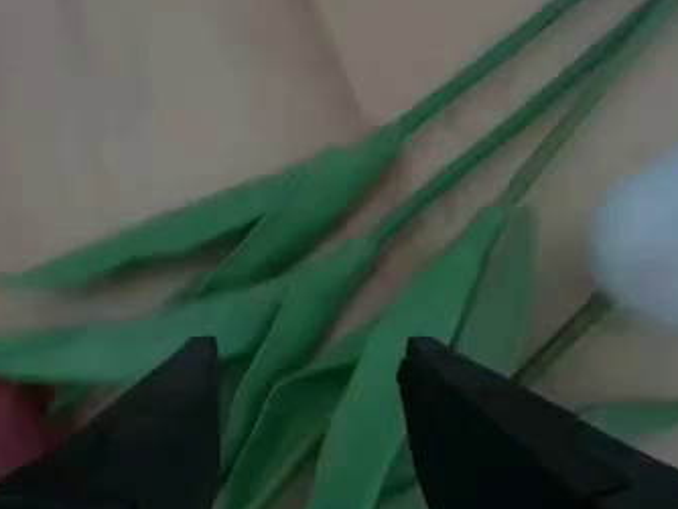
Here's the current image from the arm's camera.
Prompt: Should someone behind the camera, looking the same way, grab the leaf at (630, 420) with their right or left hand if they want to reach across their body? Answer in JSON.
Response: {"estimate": "left"}

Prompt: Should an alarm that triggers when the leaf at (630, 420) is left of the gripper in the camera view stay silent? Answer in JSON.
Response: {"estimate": "yes"}

